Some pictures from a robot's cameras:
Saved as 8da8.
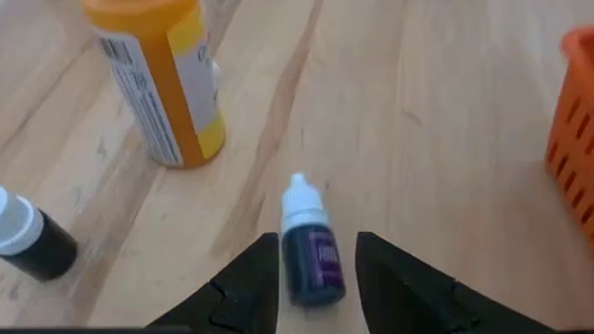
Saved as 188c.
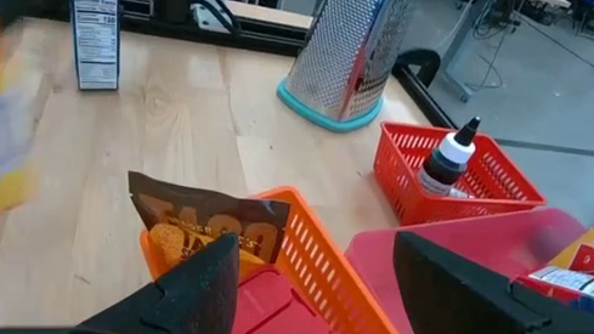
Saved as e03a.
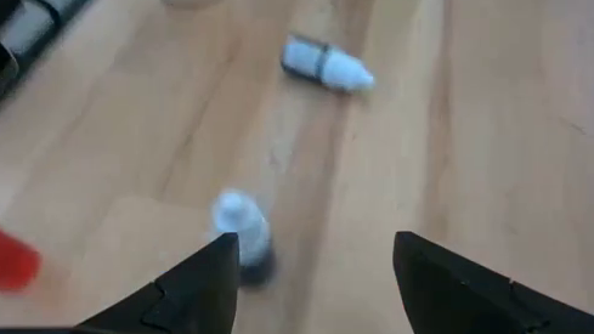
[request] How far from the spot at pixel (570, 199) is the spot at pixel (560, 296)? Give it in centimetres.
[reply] I get 4.4 centimetres.
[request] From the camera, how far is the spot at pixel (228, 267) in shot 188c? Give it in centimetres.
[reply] Roughly 8.9 centimetres.
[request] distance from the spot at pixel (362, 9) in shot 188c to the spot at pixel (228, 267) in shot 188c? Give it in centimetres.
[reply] The distance is about 39.1 centimetres.
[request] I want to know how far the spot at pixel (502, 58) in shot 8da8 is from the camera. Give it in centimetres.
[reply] It's roughly 20.8 centimetres from the lens.
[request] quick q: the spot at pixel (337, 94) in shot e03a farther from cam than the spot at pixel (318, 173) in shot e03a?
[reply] Yes
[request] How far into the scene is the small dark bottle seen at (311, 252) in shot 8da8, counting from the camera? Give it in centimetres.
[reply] Somewhere near 13.1 centimetres.
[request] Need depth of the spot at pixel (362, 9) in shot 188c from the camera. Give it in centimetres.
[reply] The camera is 42.1 centimetres from the spot at pixel (362, 9) in shot 188c.
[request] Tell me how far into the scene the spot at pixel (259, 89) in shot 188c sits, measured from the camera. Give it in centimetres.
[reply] Maybe 51.4 centimetres.
